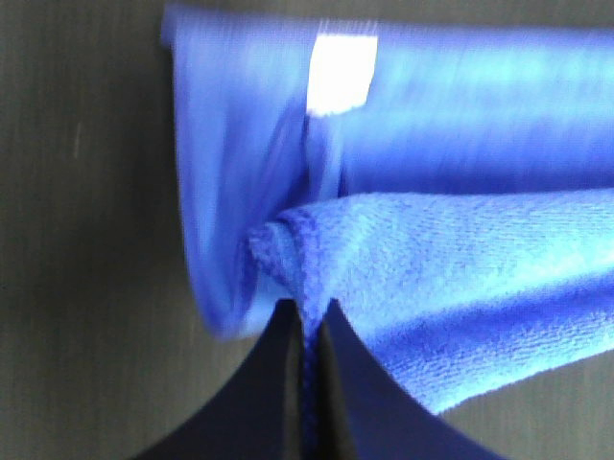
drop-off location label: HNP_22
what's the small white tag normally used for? It usually shows brand or care information for the item it's attached to.
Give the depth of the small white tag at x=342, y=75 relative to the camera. 7 inches.
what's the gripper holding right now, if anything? a blue cloth
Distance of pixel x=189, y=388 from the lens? 7 inches.
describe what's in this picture A dark gripper is pinching part of a folded blue cloth with a white tag, lying on a dark surface.
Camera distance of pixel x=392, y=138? 8 inches.
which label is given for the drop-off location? The drop-off location label is HNP_22.
